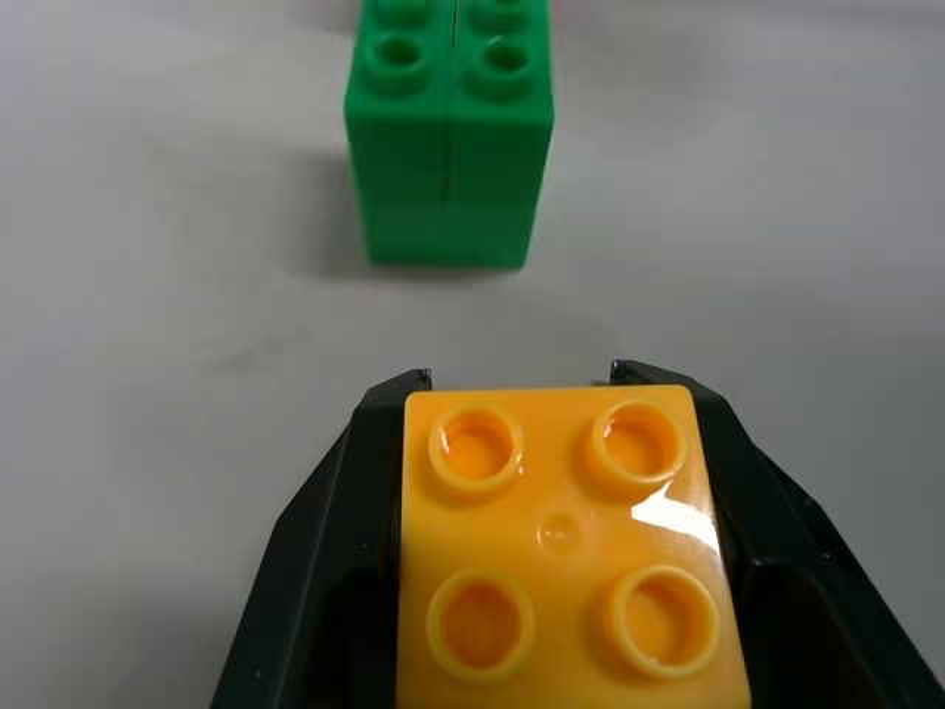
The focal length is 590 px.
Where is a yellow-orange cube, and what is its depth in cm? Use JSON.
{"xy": [561, 567], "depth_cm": 6.0}
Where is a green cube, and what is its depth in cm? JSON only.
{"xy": [451, 148], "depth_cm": 9.3}
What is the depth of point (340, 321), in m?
0.12
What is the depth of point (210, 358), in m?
0.11
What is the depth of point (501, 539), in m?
0.06
